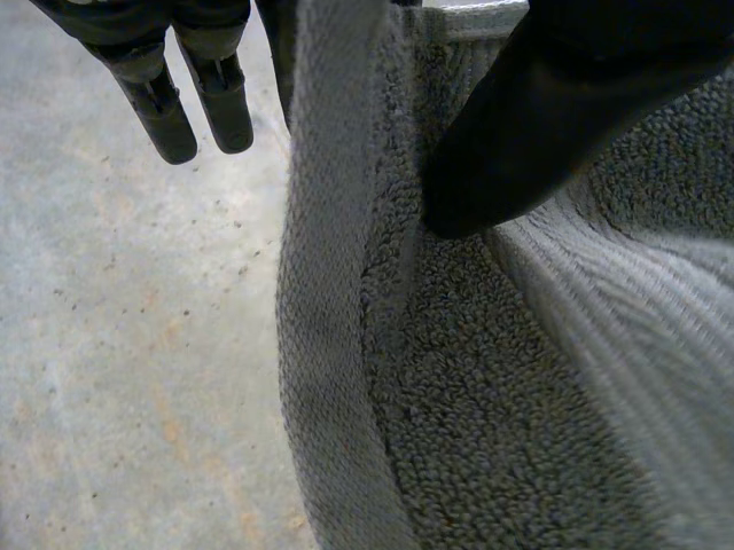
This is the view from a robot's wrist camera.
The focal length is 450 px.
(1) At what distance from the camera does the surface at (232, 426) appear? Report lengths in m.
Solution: Its depth is about 0.62 meters.
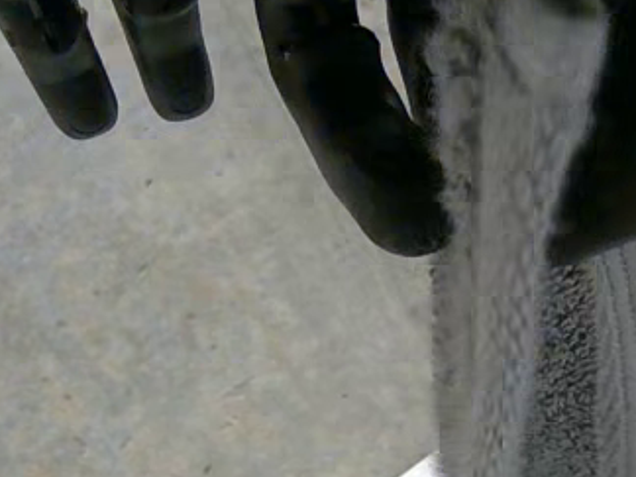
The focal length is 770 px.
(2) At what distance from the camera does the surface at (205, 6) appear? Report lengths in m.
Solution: Its depth is about 0.67 meters.
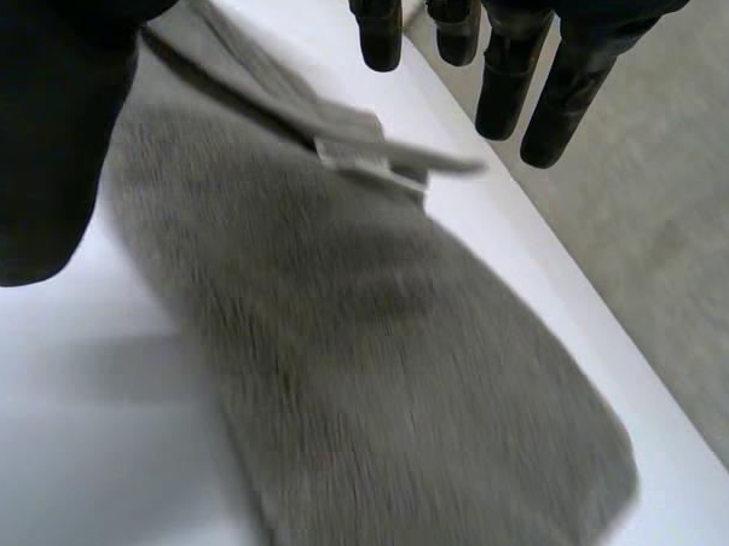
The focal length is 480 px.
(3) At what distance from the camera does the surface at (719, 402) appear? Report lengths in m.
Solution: Its depth is about 0.55 meters.
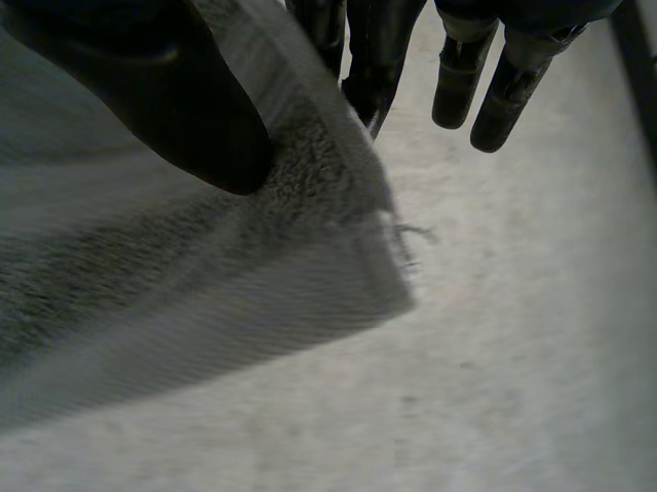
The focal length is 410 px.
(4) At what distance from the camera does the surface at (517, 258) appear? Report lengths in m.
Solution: Its depth is about 0.77 meters.
